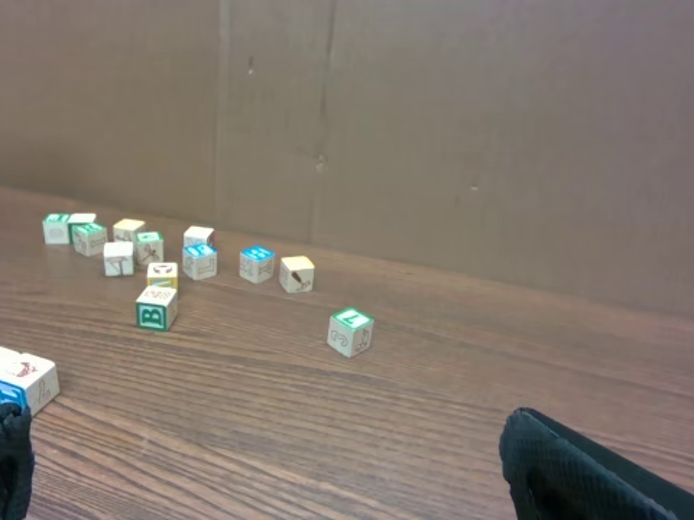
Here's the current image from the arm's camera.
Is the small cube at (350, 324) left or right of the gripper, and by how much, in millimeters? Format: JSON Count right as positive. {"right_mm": 63}
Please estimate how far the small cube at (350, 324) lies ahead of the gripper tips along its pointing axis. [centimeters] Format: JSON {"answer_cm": 28.6}
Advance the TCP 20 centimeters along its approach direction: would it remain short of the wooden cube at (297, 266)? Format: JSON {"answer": true}
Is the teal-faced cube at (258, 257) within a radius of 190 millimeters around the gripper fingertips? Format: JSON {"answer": false}
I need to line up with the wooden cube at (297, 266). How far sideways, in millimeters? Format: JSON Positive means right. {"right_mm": 19}
